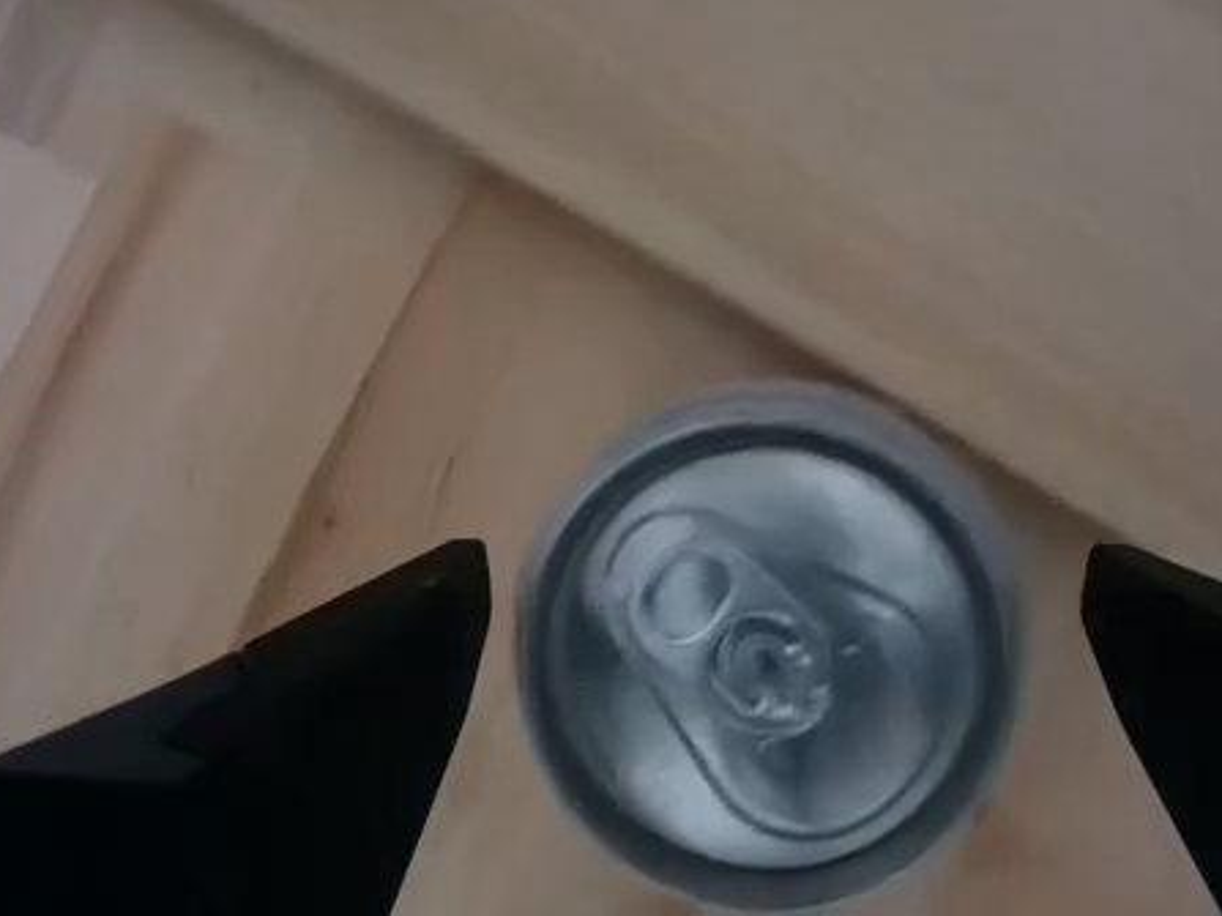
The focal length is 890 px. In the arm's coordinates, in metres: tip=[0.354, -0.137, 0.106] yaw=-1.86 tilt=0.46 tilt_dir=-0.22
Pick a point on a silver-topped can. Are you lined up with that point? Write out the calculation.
Silver-topped can: pixel (772, 632)
Spot straight below the gripper: (796, 587)
Gap right in the image ≈ -0.004 m
Gap up in the image ≈ -0.002 m
Image right, in the arm's axes = (cos(yaw), sin(yaw)) = (cos(-1.86), sin(-1.86)) = (-0.285, -0.958)
Image up, in the arm's axes = (-sin(yaw), cos(yaw)) = (0.958, -0.285)
Move = gap right × image right + gap up × image up = -0.004 × (-0.285, -0.958) + (-0.002) × (0.958, -0.285) = (-0.001, 0.004) m
New position = tip + move = (0.354, -0.137) + (-0.001, 0.004) = (0.353, -0.133) m
Distance to move = √((-0.001)² + 0.004²) = 0.004 m
Lined up (within 0.02 m)? 0.004 < 0.02, so yes
